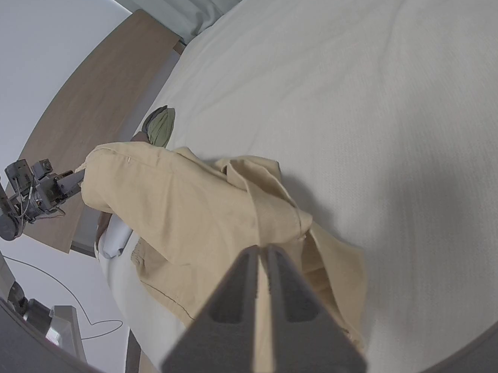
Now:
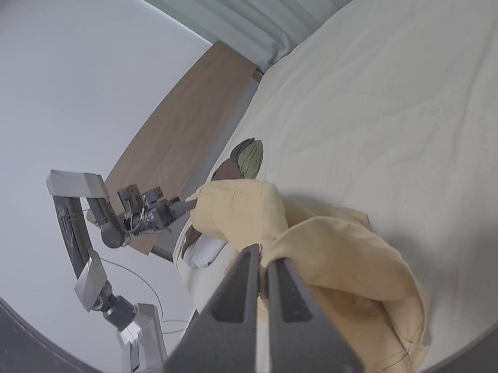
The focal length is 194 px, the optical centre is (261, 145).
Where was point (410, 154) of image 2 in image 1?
[325, 85]
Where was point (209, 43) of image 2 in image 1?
[129, 11]
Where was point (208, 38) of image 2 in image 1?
[128, 6]
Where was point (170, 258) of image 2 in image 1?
[92, 253]
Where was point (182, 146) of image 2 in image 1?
[93, 124]
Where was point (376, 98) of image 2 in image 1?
[290, 42]
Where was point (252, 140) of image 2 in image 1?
[164, 108]
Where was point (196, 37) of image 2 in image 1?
[116, 6]
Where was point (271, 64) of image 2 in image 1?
[194, 36]
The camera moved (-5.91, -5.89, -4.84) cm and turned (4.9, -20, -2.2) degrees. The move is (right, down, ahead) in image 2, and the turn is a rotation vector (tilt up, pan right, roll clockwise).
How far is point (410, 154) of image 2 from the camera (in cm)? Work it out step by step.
In image 1: (325, 85)
Lens distortion: too large to triangulate
Depth ≈ 22.4 cm
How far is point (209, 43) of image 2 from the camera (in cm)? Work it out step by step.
In image 1: (129, 11)
Lens distortion: too large to triangulate
Depth ≈ 144.1 cm
